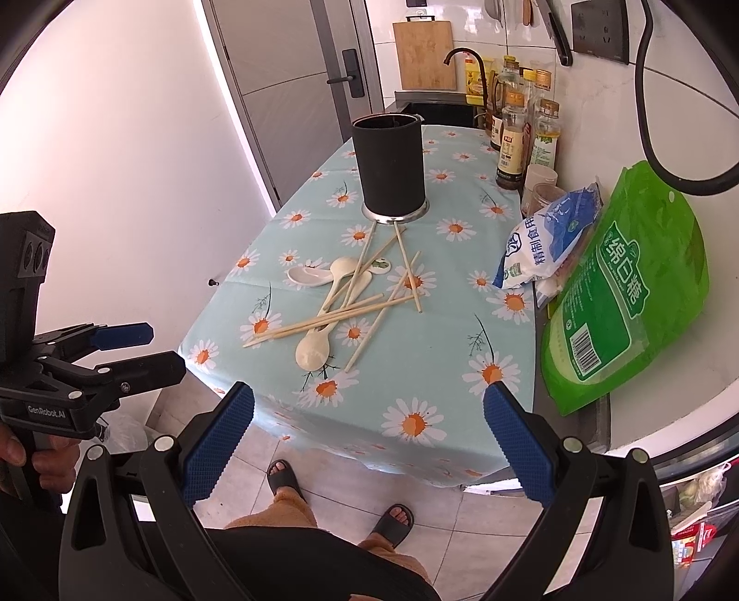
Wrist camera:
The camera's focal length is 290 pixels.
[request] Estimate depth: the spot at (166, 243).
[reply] About 4.0 ft
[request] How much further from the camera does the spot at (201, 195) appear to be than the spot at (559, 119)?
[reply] About 3.5 ft
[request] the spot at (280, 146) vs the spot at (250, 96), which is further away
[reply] The spot at (280, 146)
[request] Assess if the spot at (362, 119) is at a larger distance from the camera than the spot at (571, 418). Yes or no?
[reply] Yes
